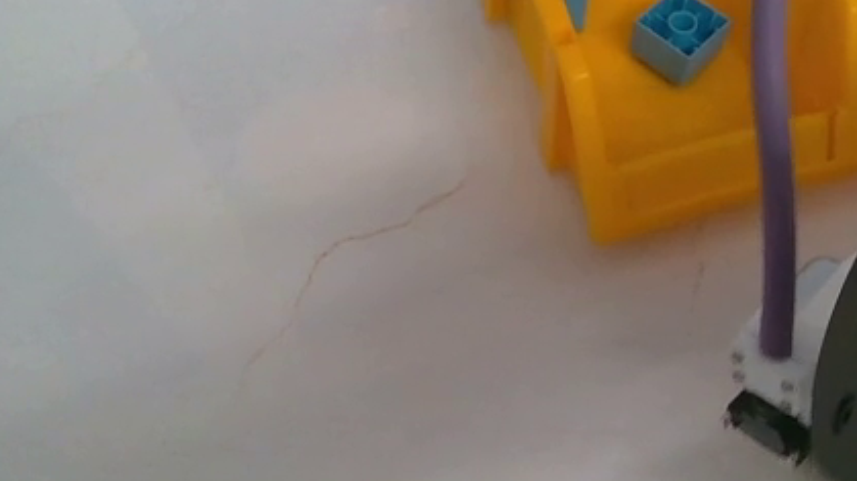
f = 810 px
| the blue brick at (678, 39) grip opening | 1.4 inches |
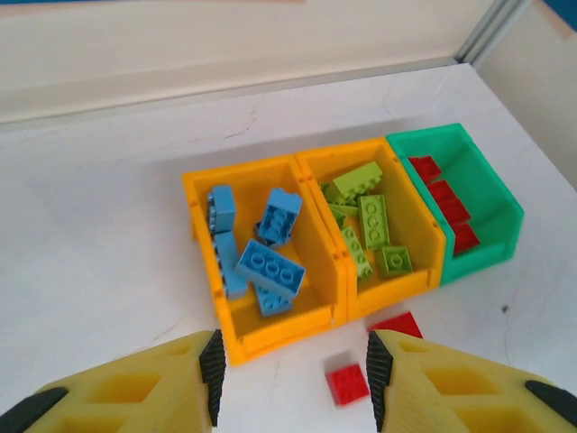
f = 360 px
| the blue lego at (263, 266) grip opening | 1.4 inches |
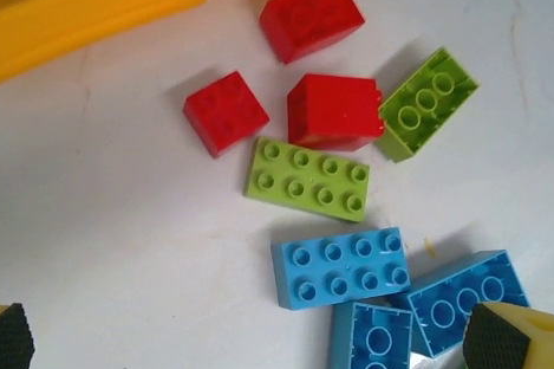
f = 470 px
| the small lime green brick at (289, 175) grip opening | 1.2 inches |
